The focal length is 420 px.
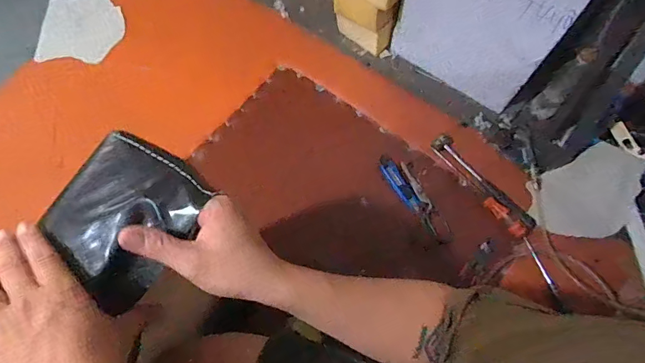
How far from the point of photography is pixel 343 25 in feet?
3.31

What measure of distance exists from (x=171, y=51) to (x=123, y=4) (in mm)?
191

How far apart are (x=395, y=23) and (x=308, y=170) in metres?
0.40

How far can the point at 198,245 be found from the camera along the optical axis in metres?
0.36

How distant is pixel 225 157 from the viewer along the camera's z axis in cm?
99.0

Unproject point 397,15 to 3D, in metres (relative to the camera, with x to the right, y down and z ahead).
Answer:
(0.171, -0.377, 0.950)

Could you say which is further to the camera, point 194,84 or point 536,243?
point 194,84

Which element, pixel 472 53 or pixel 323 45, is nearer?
pixel 472 53

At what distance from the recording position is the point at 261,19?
42.76 inches

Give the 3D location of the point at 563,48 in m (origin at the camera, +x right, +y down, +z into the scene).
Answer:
(0.489, -0.270, 0.851)

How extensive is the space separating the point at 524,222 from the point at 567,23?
1.261 feet

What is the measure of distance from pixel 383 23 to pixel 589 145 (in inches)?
20.61

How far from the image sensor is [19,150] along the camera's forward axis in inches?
37.10

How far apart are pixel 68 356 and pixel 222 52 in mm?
914

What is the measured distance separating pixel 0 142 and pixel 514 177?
3.801 feet

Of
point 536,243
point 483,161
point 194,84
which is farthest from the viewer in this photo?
point 194,84

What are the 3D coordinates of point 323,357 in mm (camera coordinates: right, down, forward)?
(1, 216, 514)

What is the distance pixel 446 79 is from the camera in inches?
39.85

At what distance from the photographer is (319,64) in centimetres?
104.1

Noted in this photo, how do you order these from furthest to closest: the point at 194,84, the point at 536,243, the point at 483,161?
the point at 194,84 > the point at 483,161 > the point at 536,243

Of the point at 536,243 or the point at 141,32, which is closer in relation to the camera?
the point at 536,243

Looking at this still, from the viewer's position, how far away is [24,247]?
0.35 m

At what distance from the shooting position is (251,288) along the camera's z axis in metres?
0.37
